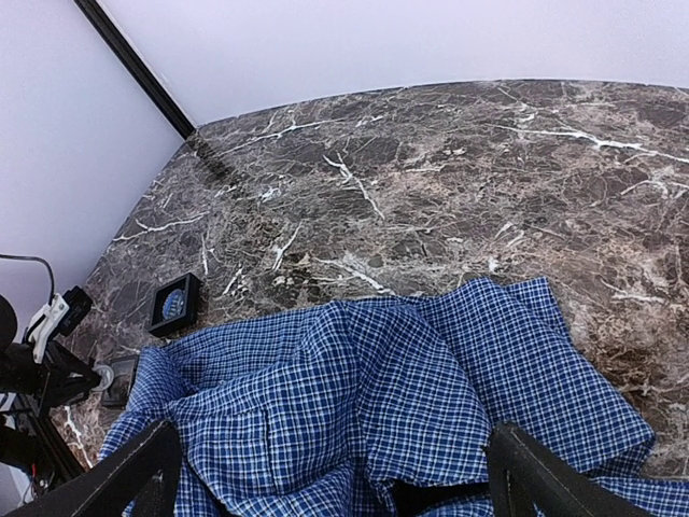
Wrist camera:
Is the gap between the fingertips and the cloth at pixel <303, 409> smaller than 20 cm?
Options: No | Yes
Yes
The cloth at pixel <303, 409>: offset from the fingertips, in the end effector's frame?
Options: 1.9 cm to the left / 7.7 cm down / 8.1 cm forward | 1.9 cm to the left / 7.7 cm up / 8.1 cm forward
1.9 cm to the left / 7.7 cm down / 8.1 cm forward
